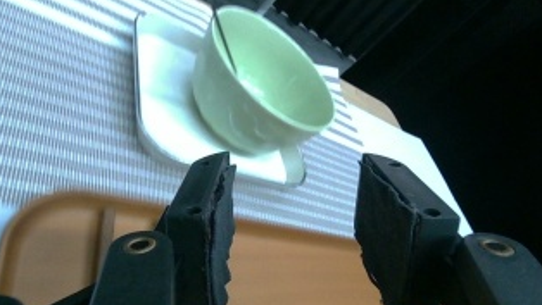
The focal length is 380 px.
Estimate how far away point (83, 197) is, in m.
0.19
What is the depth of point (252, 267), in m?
0.24
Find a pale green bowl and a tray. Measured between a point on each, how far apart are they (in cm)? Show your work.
Pale green bowl: pixel (266, 107), depth ≈ 24.1 cm
Tray: pixel (178, 140), depth ≈ 27.0 cm
Offset in the image plane ≈ 6.6 cm
Depth offset = 27.0 - 24.1 = 2.9 cm
Straight-line distance = sqrt(offset in the image plane^2 + depth offset^2) = sqrt(6.6^2 + 2.9^2) = 7.2 cm
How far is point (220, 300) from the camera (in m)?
0.09
